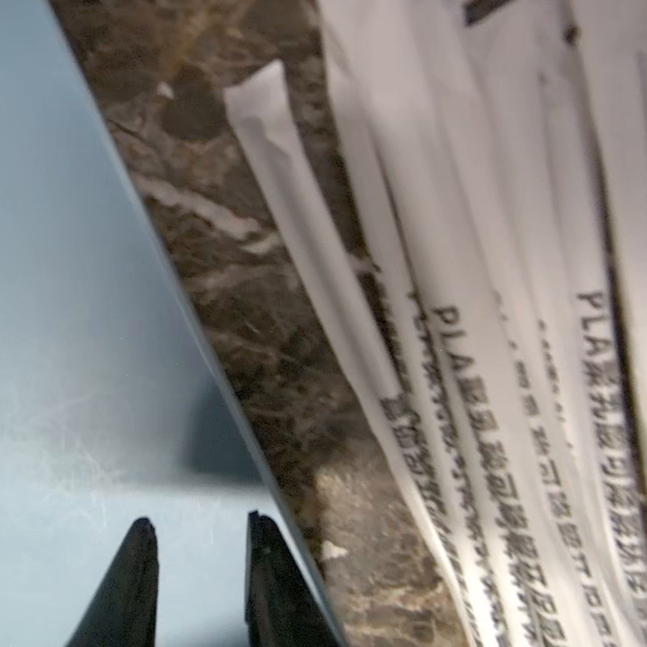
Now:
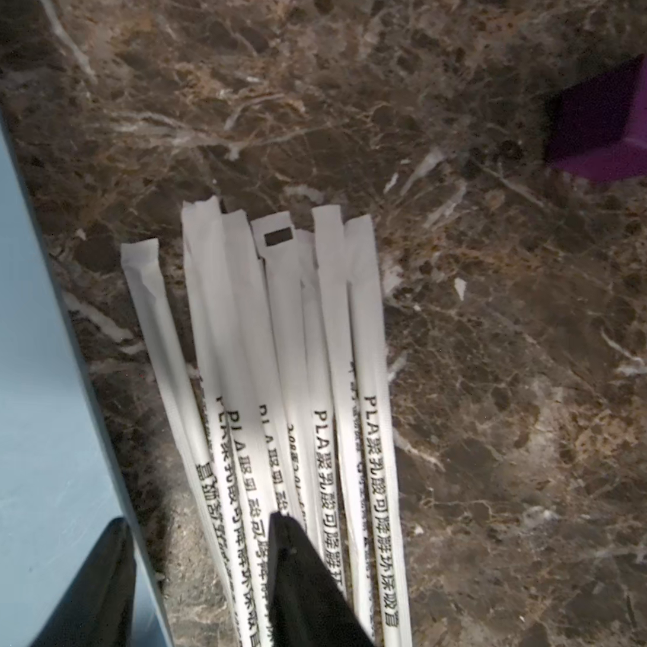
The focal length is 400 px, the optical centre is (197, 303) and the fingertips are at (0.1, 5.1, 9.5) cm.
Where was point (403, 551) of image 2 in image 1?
out of view
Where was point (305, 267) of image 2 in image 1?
[546, 46]
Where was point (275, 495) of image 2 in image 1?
[530, 433]
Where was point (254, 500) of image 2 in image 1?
[494, 445]
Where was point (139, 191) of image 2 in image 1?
out of view
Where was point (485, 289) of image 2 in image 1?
out of view
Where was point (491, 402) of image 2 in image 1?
out of view
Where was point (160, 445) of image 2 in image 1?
[320, 376]
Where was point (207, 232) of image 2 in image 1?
[372, 2]
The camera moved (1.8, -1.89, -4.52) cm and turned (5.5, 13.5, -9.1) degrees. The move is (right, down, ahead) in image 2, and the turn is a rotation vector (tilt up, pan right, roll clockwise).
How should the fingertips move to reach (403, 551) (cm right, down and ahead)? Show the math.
Match in image 1: out of view, so can't triangulate
Estimated depth ≈ 16.8 cm
Right of the camera ≈ 8.7 cm
Down from the camera ≈ 9.7 cm
Offset = (right, down, depth) - fingertips = (8.7, 9.7, 16.8) - (0.1, 5.1, 9.5) = (8.6, 4.6, 7.3) cm
Between the fingers? no
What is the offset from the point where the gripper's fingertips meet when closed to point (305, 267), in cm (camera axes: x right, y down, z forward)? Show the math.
Match in image 1: (546, 46)
Lens distortion: small
Without the rotation = (546, 46) rotated by (-5.5, -13.5, 9.1) degrees = (421, 171)
Disparity in x = 421 - 305 = 116 px
Pixels from centre = 421 - 197 = 224 px
Depth = (focal length * move right - pixels from centre * move ahead) / disparity = (400 * 1.8 - 224 * (-4.52)) / 116 = (720 - (-1012.48)) / 116 = 1732.48 / 116 = 14.9 cm
Right of the camera = (x - centre x) * depth / focal length = (305 - 197) * 14.9 / 400 = 4.0 cm
Down from the camera = (y - centre y) * depth / focal length = (267 - 303) * 14.9 / 400 = -1.3 cm
Offset = (right, down, depth) - fingertips = (4.0, -1.3, 14.9) - (0.1, 5.1, 9.5) = (3.9, -6.4, 5.4) cm
Between the fingers? no
